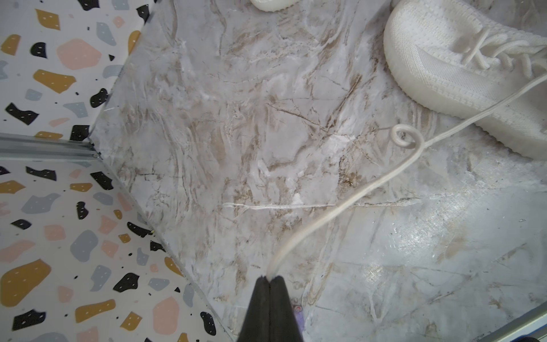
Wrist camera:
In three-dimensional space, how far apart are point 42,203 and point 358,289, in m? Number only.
0.565

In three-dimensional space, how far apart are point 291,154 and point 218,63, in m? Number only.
0.198

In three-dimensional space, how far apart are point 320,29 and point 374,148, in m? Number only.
0.181

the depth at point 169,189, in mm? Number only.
376

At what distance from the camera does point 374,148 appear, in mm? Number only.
269

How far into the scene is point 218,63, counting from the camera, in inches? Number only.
13.1

